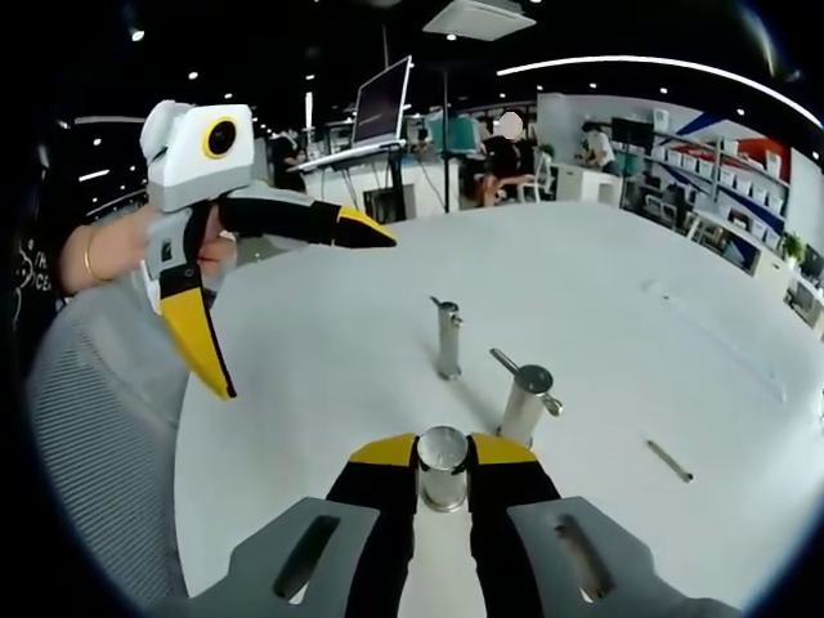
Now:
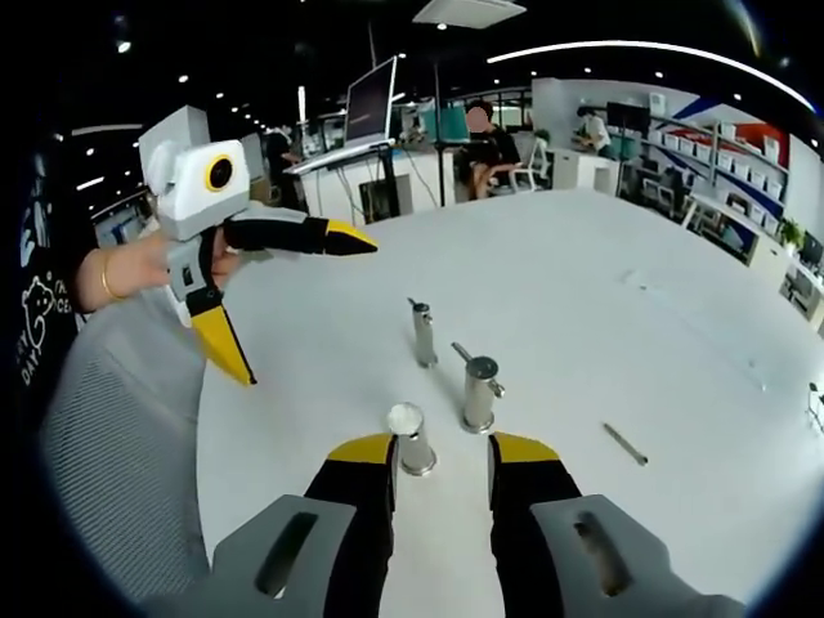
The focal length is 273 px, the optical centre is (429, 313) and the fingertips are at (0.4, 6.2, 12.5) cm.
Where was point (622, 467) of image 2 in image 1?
[666, 485]
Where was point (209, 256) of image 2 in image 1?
[199, 238]
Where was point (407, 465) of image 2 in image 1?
[432, 500]
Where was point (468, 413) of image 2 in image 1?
[504, 435]
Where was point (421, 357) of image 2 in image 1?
[442, 368]
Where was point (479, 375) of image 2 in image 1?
[530, 388]
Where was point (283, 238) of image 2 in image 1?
[288, 224]
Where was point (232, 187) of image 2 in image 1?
[233, 155]
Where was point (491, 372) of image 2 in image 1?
[545, 385]
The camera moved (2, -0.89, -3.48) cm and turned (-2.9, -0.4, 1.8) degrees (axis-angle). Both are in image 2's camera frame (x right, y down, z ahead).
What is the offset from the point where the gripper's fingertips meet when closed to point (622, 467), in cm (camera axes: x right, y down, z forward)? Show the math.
Match in image 1: (666, 485)
Lens distortion: too large to triangulate
Depth ≈ 14.0 cm
Right of the camera ≈ 14.3 cm
Down from the camera ≈ 11.5 cm
From the fingertips = (right, down, depth) - fingertips = (14.3, 11.5, 14.0) - (0.4, 6.2, 12.5) = (13.9, 5.3, 1.5) cm
Would closing now pinch that exact spot? no
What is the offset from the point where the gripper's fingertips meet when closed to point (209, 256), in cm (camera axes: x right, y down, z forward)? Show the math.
Match in image 1: (199, 238)
Lens distortion: too large to triangulate
Depth ≈ 14.8 cm
Right of the camera ≈ -16.2 cm
Down from the camera ≈ -4.2 cm
From the fingertips = (right, down, depth) - fingertips = (-16.2, -4.2, 14.8) - (0.4, 6.2, 12.5) = (-16.6, -10.4, 2.3) cm
Would closing now pinch that exact spot? no
